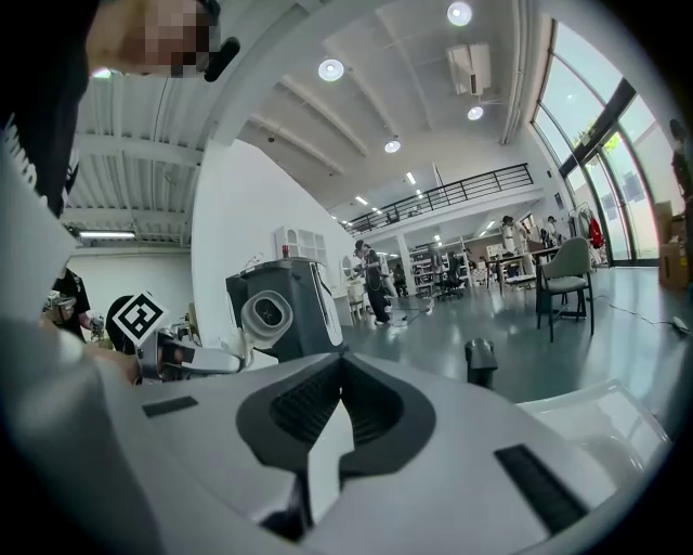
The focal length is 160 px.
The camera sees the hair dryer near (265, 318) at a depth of 8.3 in.
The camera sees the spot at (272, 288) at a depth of 43.5 in.
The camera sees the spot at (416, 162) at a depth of 176.6 in.
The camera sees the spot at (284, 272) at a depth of 43.6 in.
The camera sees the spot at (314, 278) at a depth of 51.6 in.
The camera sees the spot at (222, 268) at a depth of 43.3 in.
